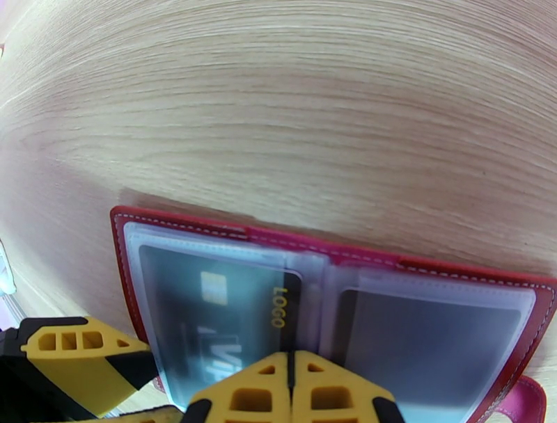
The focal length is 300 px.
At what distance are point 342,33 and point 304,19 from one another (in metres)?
0.011

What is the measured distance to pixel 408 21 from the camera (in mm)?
55

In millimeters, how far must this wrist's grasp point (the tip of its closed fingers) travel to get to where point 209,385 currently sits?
39

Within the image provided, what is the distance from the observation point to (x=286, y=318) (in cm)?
8.2

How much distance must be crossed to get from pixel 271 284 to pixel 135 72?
88mm

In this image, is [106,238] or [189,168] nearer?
[189,168]

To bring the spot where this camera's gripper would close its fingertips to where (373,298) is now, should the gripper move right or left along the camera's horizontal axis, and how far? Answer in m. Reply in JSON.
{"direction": "right", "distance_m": 0.020}

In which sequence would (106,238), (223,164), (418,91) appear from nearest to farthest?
(418,91) < (223,164) < (106,238)

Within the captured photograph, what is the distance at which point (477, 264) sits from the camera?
6.6 cm

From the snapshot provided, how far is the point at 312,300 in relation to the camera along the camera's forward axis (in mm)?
79

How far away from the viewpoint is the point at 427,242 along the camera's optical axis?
2.73 inches

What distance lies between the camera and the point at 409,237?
0.071 m

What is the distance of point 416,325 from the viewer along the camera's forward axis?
0.072 meters

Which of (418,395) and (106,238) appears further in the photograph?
(106,238)

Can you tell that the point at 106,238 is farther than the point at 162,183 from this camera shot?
Yes

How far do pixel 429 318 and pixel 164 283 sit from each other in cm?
8.3

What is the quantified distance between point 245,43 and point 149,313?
0.098 metres

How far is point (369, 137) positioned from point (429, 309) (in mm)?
48

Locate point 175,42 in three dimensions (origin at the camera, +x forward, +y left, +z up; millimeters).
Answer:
(77, 36, 57)

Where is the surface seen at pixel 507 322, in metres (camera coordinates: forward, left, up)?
(0.063, -0.065, -0.031)

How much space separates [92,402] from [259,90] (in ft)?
0.487

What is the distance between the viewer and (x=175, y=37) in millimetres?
76

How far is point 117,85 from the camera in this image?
0.291 ft

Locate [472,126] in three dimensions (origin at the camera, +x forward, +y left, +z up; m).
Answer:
(0.058, -0.045, 0.022)

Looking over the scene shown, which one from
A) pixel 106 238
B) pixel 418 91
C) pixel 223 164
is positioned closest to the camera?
pixel 418 91

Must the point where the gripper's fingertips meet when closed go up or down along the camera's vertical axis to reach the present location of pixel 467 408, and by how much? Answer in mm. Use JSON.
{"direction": "down", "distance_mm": 22}

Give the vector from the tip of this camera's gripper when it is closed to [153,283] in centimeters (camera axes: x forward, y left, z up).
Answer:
(0.3, 4.9, 2.6)
